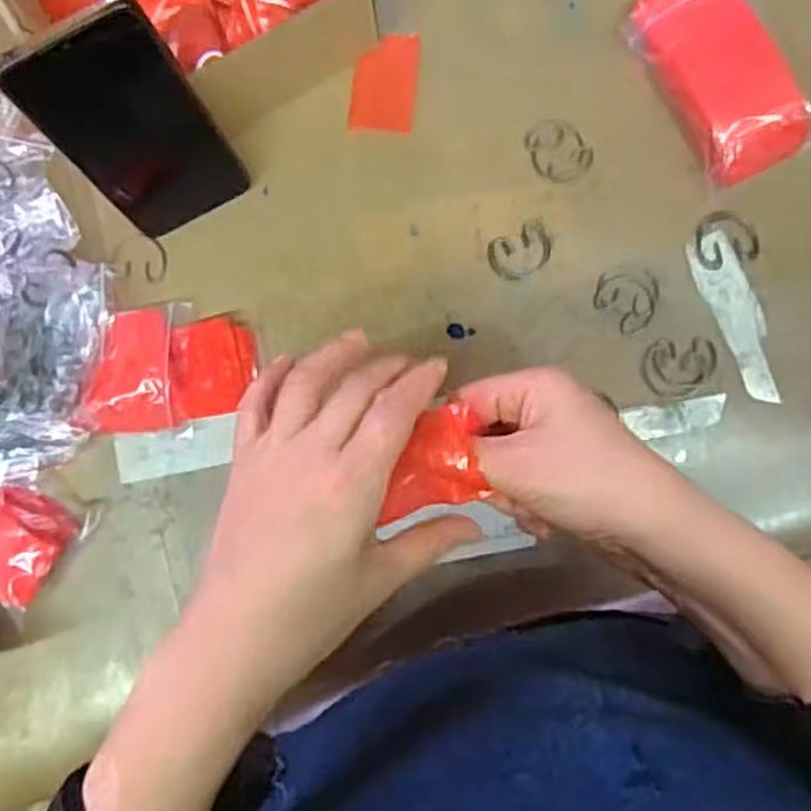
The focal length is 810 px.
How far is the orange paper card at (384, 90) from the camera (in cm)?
52.4
